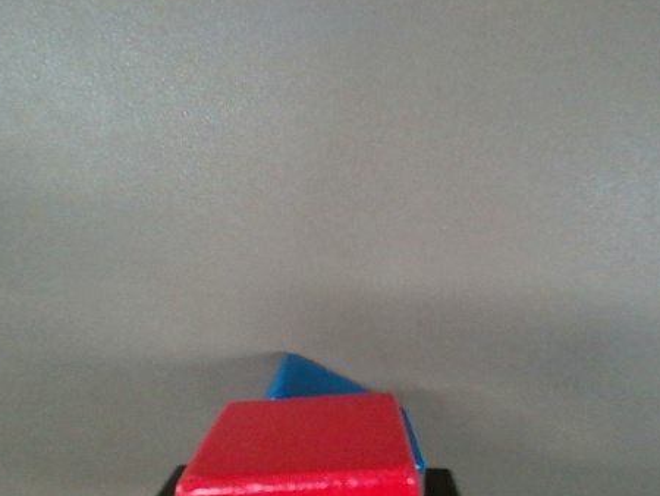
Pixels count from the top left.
i need the depth for the surface at column 99, row 18
Options: 0.200 metres | 0.112 metres
0.200 metres
How far off is the surface at column 451, row 178 from whoever took this picture?
Options: 0.111 metres | 0.203 metres | 0.060 metres
0.203 metres
How much is the distance from the surface at column 459, row 198 to the surface at column 99, row 18?
Options: 0.138 metres | 0.233 metres
0.138 metres
What distance is there between the surface at column 219, row 298 and the surface at column 565, row 151?
Options: 0.063 metres | 0.014 metres | 0.030 metres | 0.135 metres
0.135 metres
is the camera less than 0.4 metres away from the surface at column 219, row 298
Options: No | Yes
Yes
How far is the surface at column 459, row 198 from where the picture was taken?
Options: 0.203 metres | 0.128 metres
0.203 metres
Compute the depth of the surface at column 565, row 151 in camera coordinates.
Options: 0.406 metres | 0.201 metres
0.201 metres
From this vantage point, how far off is the surface at column 219, row 94?
Options: 0.109 metres | 0.201 metres
0.201 metres
